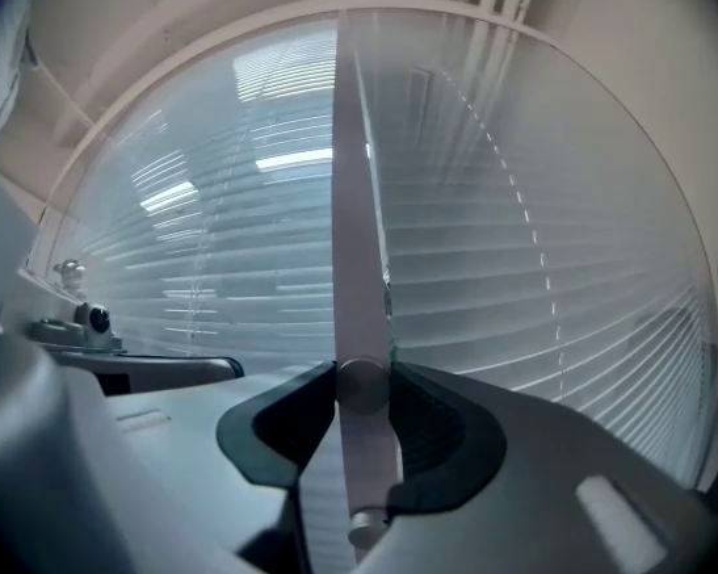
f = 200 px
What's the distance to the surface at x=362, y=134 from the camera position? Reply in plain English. Close to 11 cm.
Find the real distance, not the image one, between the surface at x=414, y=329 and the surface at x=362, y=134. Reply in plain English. roughly 15 cm
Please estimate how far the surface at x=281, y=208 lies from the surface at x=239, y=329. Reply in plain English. 14 cm
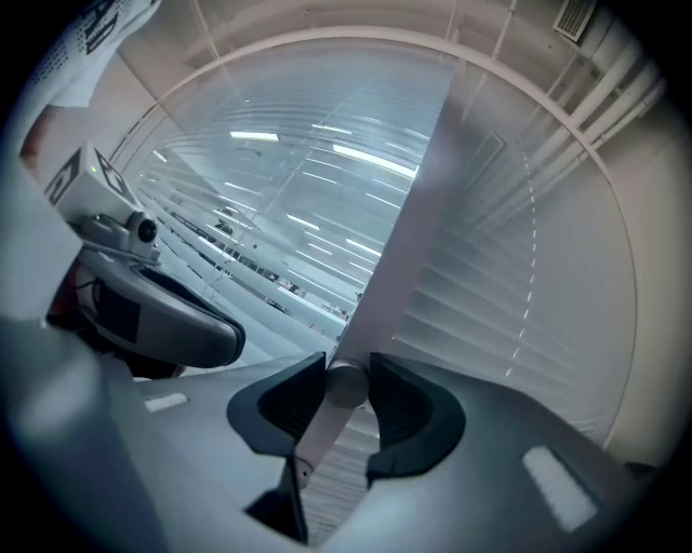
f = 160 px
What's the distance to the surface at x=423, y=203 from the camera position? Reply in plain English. Close to 12 cm.
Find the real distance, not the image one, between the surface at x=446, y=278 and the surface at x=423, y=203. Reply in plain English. roughly 7 cm
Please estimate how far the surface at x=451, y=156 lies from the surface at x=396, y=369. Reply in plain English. 18 cm
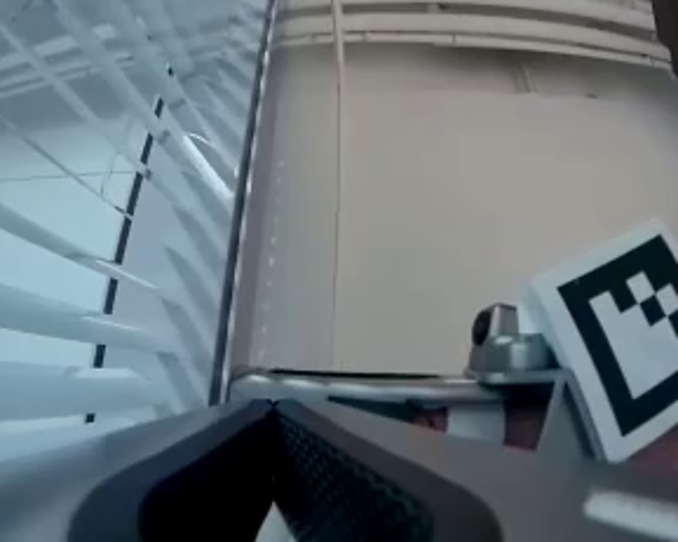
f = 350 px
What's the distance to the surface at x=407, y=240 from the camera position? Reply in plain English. Close to 156 cm.
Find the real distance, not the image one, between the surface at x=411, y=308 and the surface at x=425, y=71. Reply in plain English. roughly 131 cm
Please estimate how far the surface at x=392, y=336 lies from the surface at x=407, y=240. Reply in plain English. 41 cm
